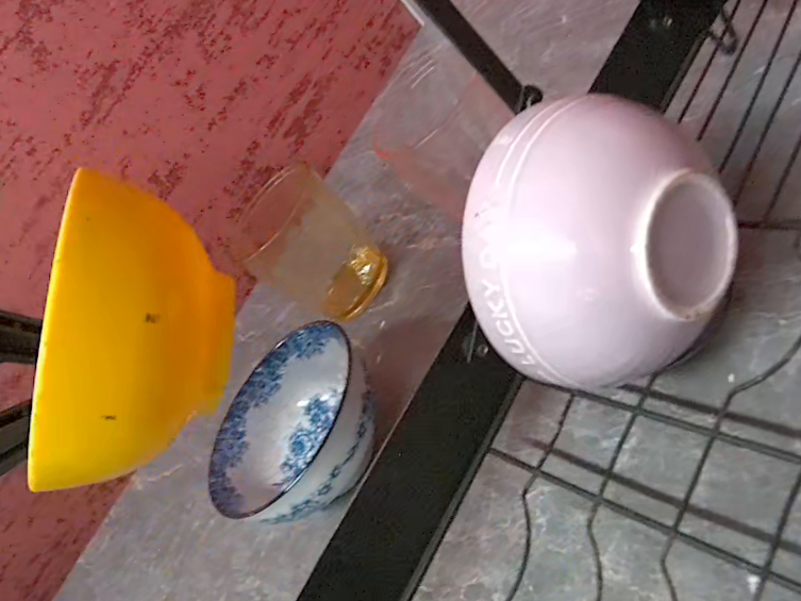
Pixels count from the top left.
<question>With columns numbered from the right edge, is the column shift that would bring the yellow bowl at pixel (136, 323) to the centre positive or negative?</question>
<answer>negative</answer>
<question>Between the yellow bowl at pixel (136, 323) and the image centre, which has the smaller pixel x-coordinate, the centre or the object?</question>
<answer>the object</answer>
